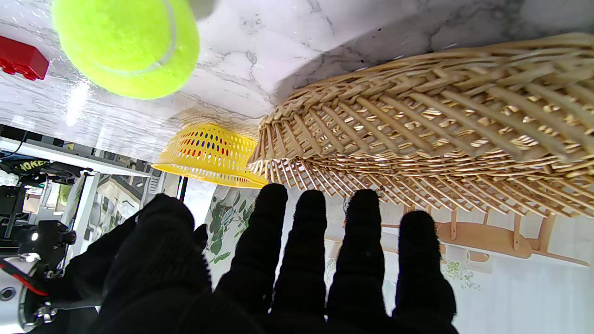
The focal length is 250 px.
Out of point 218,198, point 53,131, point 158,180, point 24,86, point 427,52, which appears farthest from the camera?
point 158,180

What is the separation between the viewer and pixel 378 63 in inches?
6.76

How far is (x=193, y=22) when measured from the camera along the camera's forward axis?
13.2cm

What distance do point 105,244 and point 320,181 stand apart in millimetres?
260

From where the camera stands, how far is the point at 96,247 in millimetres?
261

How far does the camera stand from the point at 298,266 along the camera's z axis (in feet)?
0.366

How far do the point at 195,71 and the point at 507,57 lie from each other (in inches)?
8.60

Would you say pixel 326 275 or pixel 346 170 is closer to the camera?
pixel 346 170

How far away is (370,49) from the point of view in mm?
160

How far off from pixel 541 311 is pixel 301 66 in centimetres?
67.5

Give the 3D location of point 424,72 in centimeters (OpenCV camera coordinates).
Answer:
(6.9, -5.5, 13.2)

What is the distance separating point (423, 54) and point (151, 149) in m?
0.676

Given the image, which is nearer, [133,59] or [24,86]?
[133,59]

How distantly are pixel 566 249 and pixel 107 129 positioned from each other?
0.971 metres

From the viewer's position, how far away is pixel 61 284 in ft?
0.887

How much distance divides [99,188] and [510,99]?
3.439 meters

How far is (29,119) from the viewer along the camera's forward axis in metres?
0.540

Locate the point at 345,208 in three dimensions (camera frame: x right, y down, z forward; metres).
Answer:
(0.163, 0.094, 0.772)

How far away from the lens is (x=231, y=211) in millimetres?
1081

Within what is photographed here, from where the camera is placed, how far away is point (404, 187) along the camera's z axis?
319mm

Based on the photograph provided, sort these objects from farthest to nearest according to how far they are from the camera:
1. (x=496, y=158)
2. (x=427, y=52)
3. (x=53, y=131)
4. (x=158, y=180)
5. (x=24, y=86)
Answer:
(x=158, y=180), (x=53, y=131), (x=24, y=86), (x=496, y=158), (x=427, y=52)

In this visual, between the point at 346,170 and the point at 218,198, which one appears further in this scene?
the point at 218,198

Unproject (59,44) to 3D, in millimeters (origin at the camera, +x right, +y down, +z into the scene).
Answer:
(-201, -115, 215)
